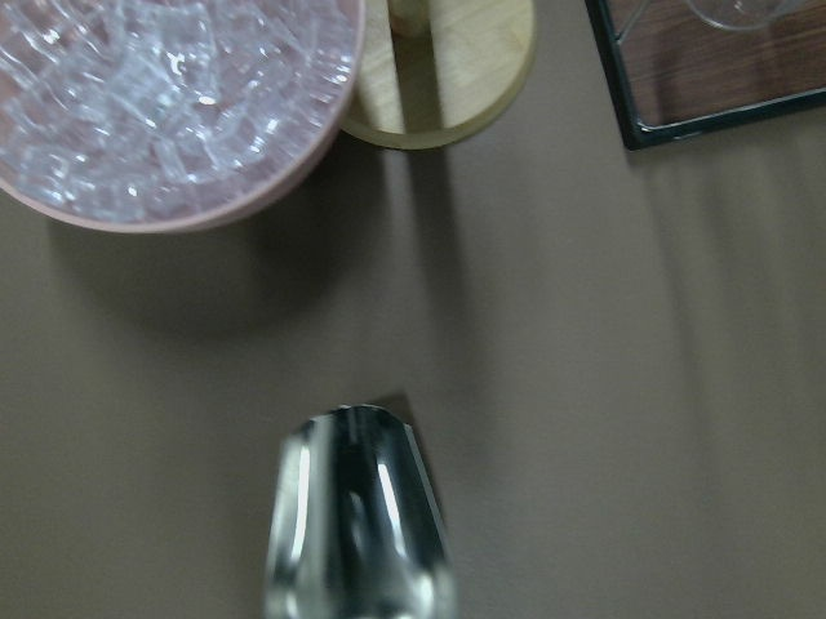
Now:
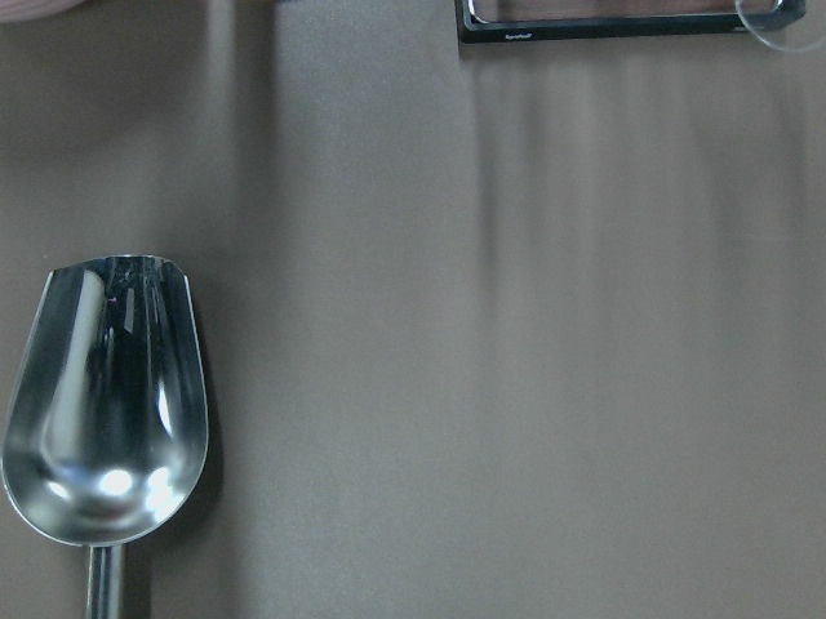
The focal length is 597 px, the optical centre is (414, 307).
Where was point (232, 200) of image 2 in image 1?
[430, 338]
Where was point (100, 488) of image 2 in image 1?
out of view
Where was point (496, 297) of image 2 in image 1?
[704, 397]
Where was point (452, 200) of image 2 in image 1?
[643, 305]
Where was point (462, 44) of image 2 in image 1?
[629, 152]
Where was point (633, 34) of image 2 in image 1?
[800, 109]
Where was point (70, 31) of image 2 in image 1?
[265, 206]
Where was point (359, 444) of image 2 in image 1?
[588, 566]
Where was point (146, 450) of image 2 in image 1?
[392, 599]
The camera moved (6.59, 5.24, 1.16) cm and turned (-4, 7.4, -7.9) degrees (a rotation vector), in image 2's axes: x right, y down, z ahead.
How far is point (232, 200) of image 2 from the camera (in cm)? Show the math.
In image 1: (430, 338)
Lens distortion: small
Without the rotation = (430, 338) rotated by (4, -7.4, 7.9) degrees = (351, 293)
Disparity in x = 351 - 232 = 119 px
Pixels from centre = 351 - 414 = -63 px
Depth = (focal length * move right - pixels from centre * move ahead) / disparity = (597 * 6.59 - (-63) * 1.16) / 119 = (3934.23 - (-73.08)) / 119 = 4007.31 / 119 = 33.7 cm
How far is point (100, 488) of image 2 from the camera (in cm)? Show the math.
In image 1: out of view, so can't triangulate
Depth by eye ~ 29.8 cm
